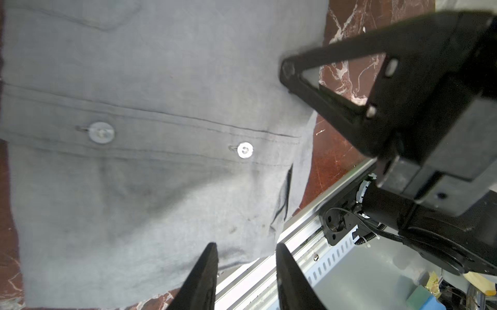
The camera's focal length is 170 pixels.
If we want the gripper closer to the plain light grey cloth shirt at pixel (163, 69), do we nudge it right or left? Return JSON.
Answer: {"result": "left"}
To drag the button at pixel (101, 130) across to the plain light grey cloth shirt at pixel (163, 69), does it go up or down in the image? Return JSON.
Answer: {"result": "up"}
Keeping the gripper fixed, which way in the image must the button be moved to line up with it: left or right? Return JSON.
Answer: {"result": "right"}
